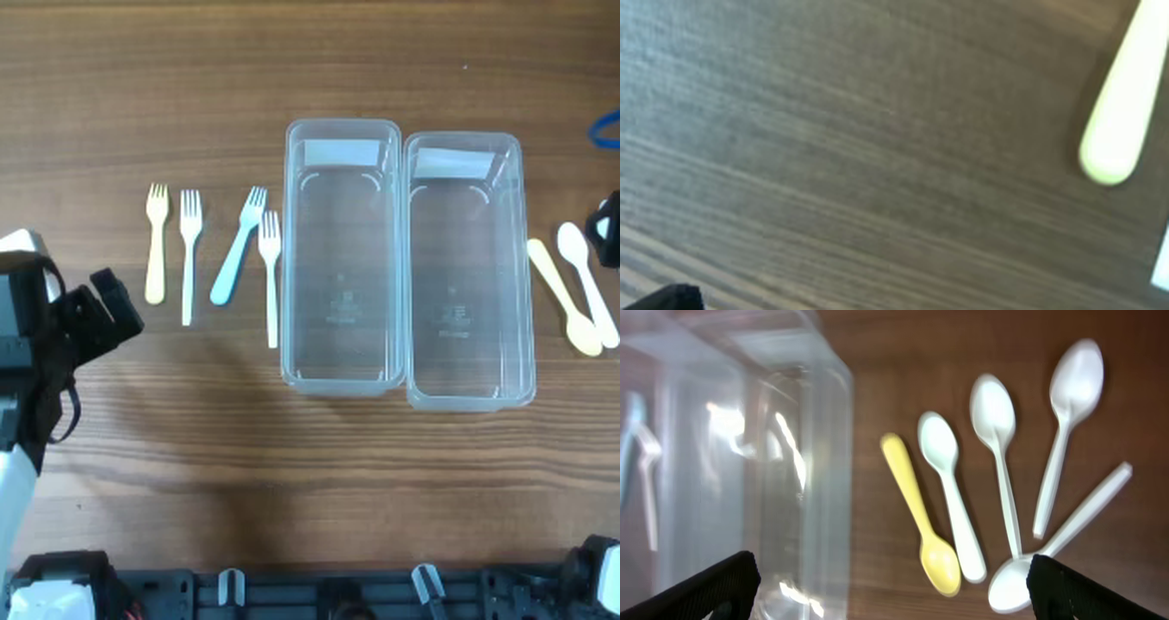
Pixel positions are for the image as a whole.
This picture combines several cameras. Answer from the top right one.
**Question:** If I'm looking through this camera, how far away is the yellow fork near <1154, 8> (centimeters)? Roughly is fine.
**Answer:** about 23 centimeters

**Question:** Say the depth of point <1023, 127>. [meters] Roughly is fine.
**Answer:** about 0.23 meters

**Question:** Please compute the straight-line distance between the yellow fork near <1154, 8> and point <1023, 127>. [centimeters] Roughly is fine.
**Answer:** about 7 centimeters

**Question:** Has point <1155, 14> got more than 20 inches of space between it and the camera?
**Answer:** no

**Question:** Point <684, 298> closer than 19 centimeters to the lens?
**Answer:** yes

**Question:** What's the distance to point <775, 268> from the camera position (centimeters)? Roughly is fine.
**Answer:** about 22 centimeters

